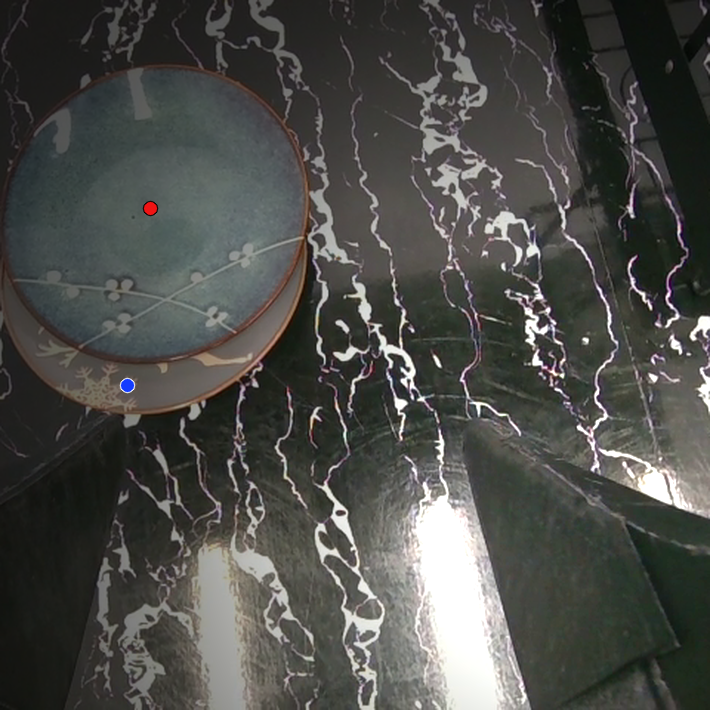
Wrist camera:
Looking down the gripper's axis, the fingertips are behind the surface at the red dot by 262 millimetres.
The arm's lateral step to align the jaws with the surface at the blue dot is 116 millimetres to the left.
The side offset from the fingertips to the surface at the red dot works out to 110 millimetres to the left.
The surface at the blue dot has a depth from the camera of 377 millimetres.
